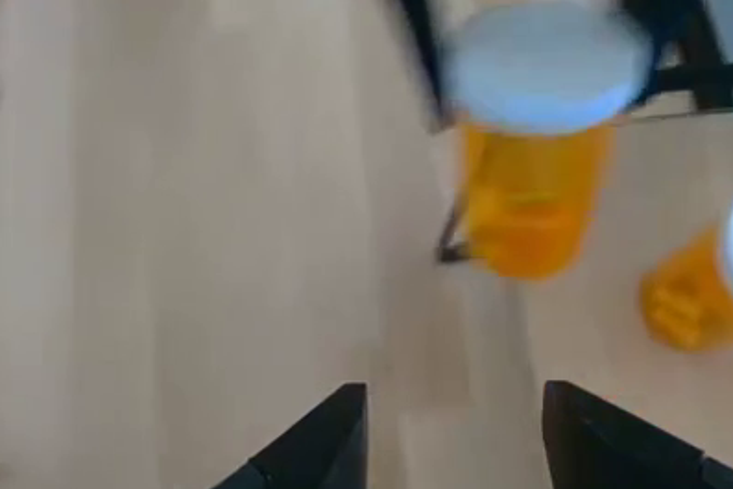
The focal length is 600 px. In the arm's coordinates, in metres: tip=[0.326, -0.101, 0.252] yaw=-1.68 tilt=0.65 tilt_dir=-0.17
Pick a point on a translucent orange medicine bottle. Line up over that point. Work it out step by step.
Translucent orange medicine bottle: at (547, 65)
Spot straight below the gripper: (407, 464)
Gap right in the image ~ 0.023 m
Gap up in the image ~ 0.084 m
Image right, in the arm's axes = (cos(yaw), sin(yaw)) = (cos(-1.68), sin(-1.68)) = (-0.109, -0.994)
Image up, in the arm's axes = (-sin(yaw), cos(yaw)) = (0.994, -0.109)
Move = gap right * image right + gap up * image up = 0.023 * (-0.109, -0.994) + 0.084 * (0.994, -0.109) = (0.081, -0.032) m
Target = tip + move = (0.326, -0.101) + (0.081, -0.032) = (0.407, -0.133) m
Length of the move = sqrt(0.081**2 + (-0.032)**2) = 0.087 m
Already lined up (within 0.02 m)? 0.087 >= 0.02, so no
